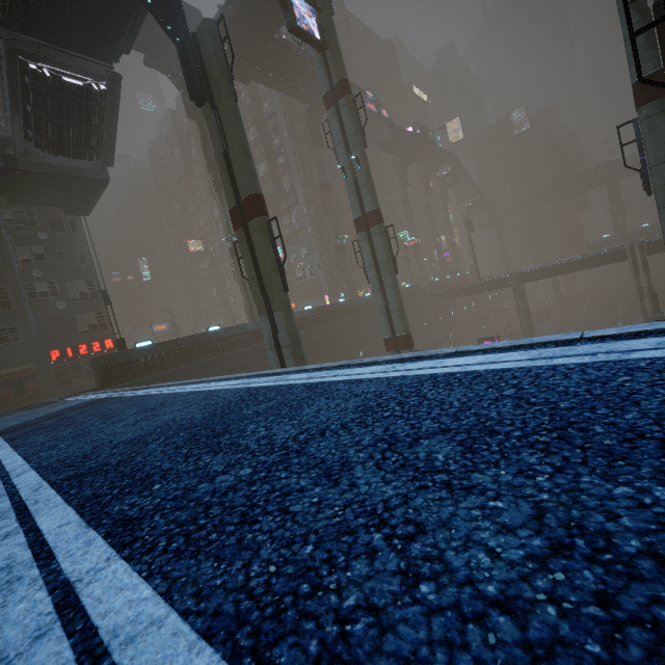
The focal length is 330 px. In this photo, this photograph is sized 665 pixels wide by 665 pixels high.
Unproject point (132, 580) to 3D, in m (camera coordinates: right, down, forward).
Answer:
(-0.81, 1.01, 1.35)

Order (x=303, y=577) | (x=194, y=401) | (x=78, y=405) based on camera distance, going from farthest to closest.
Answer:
1. (x=78, y=405)
2. (x=194, y=401)
3. (x=303, y=577)

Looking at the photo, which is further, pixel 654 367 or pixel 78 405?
pixel 78 405

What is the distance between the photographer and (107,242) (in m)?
75.4

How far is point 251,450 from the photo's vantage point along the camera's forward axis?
98.5 inches

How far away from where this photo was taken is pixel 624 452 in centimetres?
135

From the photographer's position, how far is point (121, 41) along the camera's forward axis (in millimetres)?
17203

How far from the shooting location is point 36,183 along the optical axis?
22.0 metres

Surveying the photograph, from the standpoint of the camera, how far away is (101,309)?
31.2 m

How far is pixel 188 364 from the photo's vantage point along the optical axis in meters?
25.5

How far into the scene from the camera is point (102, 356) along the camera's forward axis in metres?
22.0

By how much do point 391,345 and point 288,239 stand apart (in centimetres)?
3905

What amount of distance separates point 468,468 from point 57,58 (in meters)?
26.7

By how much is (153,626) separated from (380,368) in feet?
11.4

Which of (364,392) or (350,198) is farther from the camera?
(350,198)

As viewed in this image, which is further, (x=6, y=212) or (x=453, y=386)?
(x=6, y=212)

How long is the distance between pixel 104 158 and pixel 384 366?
88.6ft

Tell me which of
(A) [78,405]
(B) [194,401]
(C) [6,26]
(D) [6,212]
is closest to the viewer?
(B) [194,401]

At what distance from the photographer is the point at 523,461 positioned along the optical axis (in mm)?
1468

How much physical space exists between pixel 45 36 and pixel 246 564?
2493 cm

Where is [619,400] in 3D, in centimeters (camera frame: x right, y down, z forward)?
(155, 37, 180)

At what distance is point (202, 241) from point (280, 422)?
77.4 metres

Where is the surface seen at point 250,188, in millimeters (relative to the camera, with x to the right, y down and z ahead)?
(-3766, -6644, 15352)
